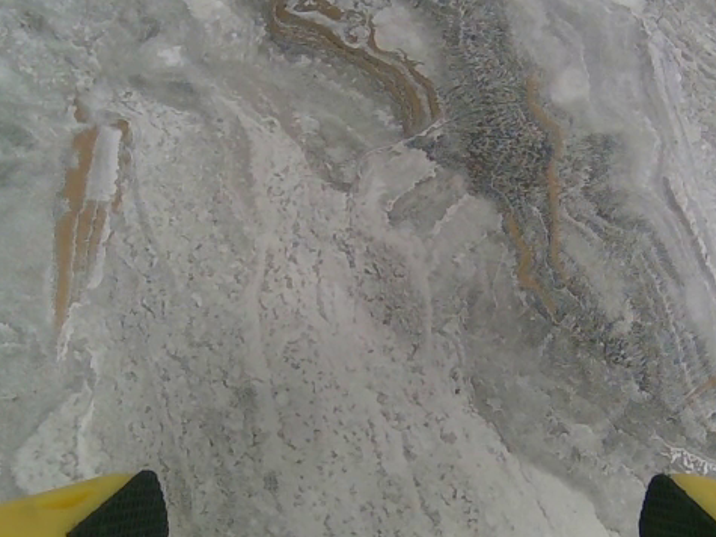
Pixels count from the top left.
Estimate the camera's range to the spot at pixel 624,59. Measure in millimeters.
The spot at pixel 624,59 sits about 183 millimeters away.
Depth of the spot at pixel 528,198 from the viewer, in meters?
Somewhere near 0.16 meters.
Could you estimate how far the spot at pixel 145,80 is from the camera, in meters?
Around 0.16 meters.
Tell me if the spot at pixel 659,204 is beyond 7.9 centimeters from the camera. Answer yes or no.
Yes
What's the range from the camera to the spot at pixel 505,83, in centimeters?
Depth: 17 centimeters.
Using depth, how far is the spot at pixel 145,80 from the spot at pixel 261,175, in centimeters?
Approximately 4 centimeters.
